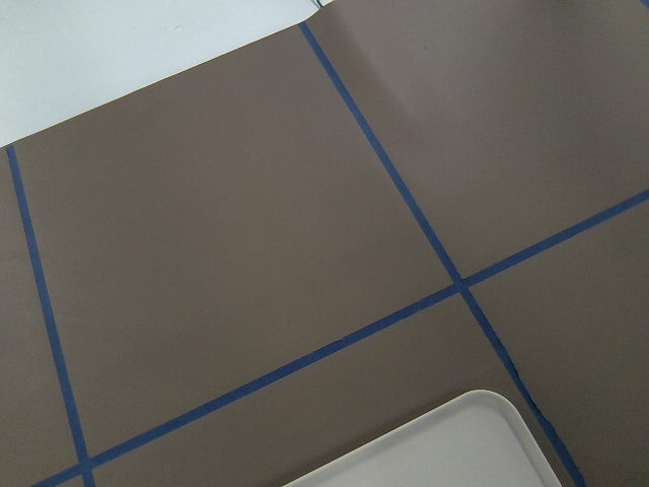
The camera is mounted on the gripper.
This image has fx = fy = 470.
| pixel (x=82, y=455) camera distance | 446 mm |
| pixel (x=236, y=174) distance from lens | 545 mm |
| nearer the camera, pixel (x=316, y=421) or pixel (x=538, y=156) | pixel (x=316, y=421) |
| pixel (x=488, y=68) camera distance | 569 mm |
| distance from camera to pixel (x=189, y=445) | 442 mm |
